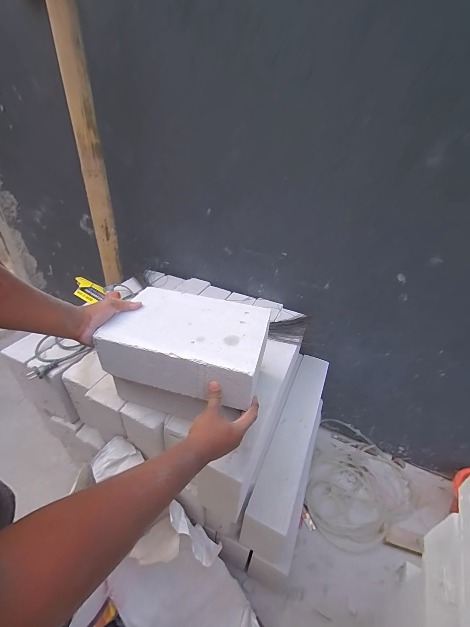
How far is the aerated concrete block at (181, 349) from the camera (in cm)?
54.5
